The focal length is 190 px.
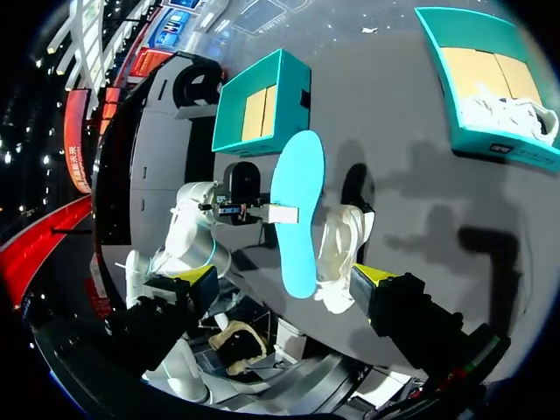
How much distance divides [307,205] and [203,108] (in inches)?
28.57

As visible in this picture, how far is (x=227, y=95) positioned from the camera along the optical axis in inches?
26.86

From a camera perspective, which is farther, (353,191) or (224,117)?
(224,117)

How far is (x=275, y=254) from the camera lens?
63.3 centimetres

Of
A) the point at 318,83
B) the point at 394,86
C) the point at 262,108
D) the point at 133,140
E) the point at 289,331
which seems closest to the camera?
the point at 394,86

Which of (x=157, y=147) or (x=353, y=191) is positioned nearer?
(x=353, y=191)

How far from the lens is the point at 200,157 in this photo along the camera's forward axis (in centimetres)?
249.6

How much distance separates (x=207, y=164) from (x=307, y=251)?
2.694 meters

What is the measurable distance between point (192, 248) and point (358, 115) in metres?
0.516

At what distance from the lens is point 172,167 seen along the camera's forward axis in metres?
2.178

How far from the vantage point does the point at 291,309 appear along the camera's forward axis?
577 mm

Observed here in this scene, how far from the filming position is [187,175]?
237.2 centimetres

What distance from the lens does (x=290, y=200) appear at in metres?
0.266

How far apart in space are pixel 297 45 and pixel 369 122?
1.865 m

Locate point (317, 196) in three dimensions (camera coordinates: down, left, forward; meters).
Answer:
(-0.007, -0.043, 0.241)

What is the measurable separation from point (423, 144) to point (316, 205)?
0.297m

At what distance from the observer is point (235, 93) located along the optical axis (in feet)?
2.309

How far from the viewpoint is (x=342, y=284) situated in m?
0.354

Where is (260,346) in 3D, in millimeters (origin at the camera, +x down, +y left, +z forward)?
(1477, 244, 1470)

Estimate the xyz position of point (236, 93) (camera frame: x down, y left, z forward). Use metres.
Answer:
(-0.482, 0.211, 0.705)

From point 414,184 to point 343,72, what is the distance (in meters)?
0.373

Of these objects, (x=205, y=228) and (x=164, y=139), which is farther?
(x=164, y=139)

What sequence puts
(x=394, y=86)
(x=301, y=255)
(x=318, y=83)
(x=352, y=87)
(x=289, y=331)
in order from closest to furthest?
(x=301, y=255) → (x=394, y=86) → (x=352, y=87) → (x=318, y=83) → (x=289, y=331)
